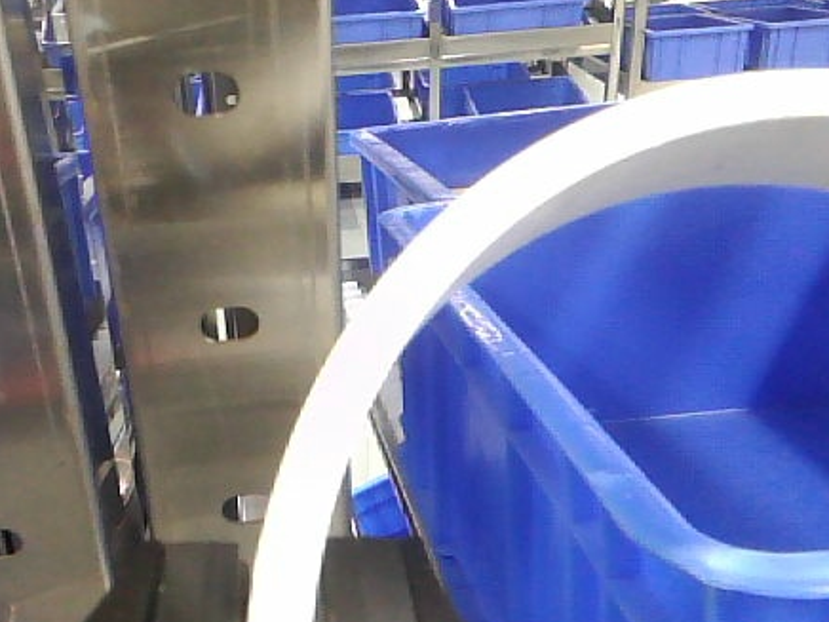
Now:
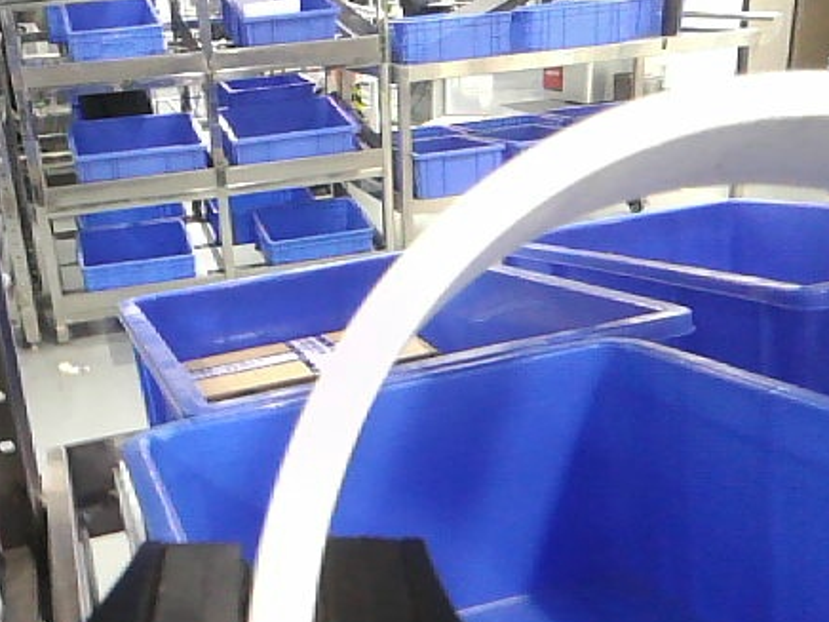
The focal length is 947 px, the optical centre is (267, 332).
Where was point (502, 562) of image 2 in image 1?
[723, 375]
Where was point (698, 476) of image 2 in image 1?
out of view
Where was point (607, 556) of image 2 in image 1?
out of view
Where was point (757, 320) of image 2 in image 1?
out of view
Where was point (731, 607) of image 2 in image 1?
out of view
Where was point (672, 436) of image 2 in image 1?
out of view
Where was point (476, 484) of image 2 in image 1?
[707, 294]
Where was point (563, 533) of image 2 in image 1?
[792, 354]
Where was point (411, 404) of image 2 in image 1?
[651, 207]
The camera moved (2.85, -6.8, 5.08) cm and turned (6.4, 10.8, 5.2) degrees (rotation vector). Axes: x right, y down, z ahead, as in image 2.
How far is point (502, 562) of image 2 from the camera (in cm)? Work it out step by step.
Match in image 1: (723, 375)
Lens distortion: small
With the camera's turn undone = (723, 375) rotated by (-6.4, -10.8, -5.2) degrees = (529, 444)
Disparity in y = 444 - 562 = -118 px
Pixels from centre = 444 - 332 = 112 px
Depth = (focal length × move down - pixels from centre × move ahead) / disparity = (947 × (-6.8) - 112 × 5.08) / (-118) = (-6439.6 - 568.96) / (-118) = -7008.56 / (-118) = 59.4 cm
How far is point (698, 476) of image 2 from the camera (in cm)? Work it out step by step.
Match in image 1: out of view, so can't triangulate
Estimated depth ≈ 52.2 cm
